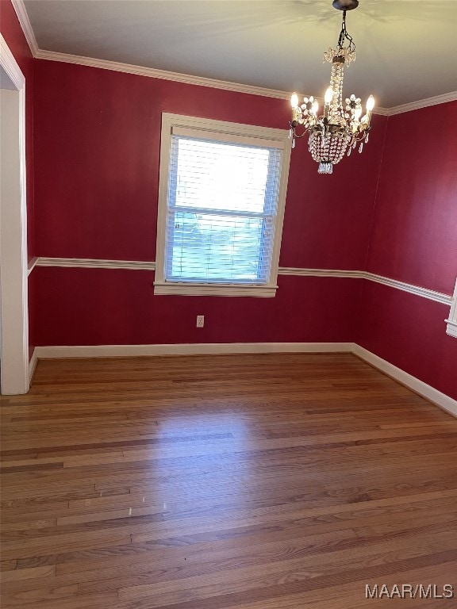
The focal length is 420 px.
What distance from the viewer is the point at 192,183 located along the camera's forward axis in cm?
375

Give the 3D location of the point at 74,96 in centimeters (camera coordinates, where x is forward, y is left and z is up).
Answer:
(334, 123, 166)

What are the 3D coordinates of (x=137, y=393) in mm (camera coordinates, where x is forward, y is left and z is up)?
(3246, 703, -691)

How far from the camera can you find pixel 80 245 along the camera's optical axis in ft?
11.9

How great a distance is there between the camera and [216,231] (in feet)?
12.8

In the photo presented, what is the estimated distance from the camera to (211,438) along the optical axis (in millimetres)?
2715

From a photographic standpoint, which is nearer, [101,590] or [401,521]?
[101,590]

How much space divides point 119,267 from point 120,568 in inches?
100

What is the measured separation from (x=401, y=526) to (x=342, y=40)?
8.53 feet

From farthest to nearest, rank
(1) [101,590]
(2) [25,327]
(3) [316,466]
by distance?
(2) [25,327] → (3) [316,466] → (1) [101,590]

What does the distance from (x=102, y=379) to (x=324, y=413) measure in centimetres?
179

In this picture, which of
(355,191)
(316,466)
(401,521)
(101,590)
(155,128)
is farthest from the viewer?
(355,191)

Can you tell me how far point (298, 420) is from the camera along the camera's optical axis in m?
3.04

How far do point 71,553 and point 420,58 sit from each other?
340 centimetres

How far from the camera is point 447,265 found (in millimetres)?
3461

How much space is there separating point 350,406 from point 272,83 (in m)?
2.74

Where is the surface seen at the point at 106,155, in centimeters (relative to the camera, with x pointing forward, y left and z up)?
(353, 102, 125)

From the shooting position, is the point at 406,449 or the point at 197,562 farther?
the point at 406,449

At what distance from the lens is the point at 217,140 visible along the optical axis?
3705mm

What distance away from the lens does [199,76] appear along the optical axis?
3498 mm

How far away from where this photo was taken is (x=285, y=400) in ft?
11.0

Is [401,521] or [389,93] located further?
[389,93]

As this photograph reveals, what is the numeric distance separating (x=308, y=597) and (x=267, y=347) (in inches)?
111
